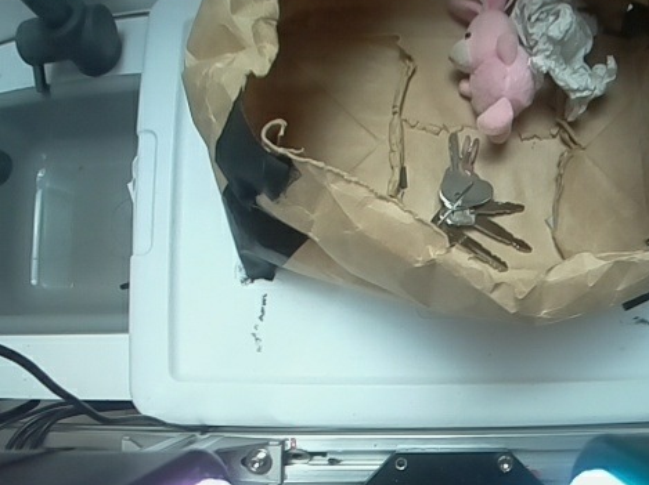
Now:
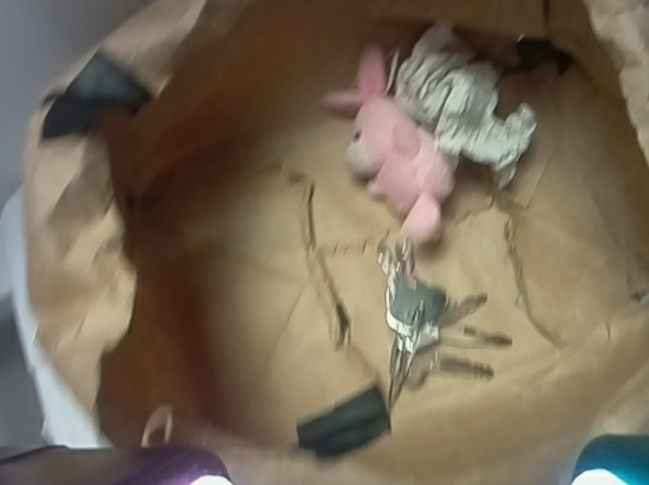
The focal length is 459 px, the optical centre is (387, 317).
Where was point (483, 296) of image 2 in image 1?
[521, 206]
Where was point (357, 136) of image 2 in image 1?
[467, 35]
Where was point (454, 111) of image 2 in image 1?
[553, 36]
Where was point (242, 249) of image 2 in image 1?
[341, 97]
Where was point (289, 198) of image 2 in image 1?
[394, 71]
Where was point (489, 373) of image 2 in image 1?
[503, 265]
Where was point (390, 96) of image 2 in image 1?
[506, 14]
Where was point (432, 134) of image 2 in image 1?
[529, 53]
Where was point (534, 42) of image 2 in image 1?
[638, 8]
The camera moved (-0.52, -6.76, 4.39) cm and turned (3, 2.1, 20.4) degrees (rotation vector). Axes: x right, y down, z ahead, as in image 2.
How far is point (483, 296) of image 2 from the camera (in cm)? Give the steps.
Match in image 1: (521, 206)
Lens distortion: small
Corrected for the turn = (521, 206) rotated by (-3, -2.1, -20.4) degrees = (460, 196)
Shift in y = 196 − 296 = -100 px
Pixels from centre = 196 − 317 = -121 px
Depth = (focal length × move down − pixels from centre × move ahead) ÷ shift = (459 × (-6.76) − (-121) × 4.39) ÷ (-100) = (-3102.84 − (-531.19)) ÷ (-100) = -2571.65 ÷ (-100) = 25.7 cm
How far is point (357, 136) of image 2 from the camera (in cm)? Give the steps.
Match in image 1: (467, 35)
Lens distortion: too large to triangulate
Depth ≈ 23.1 cm
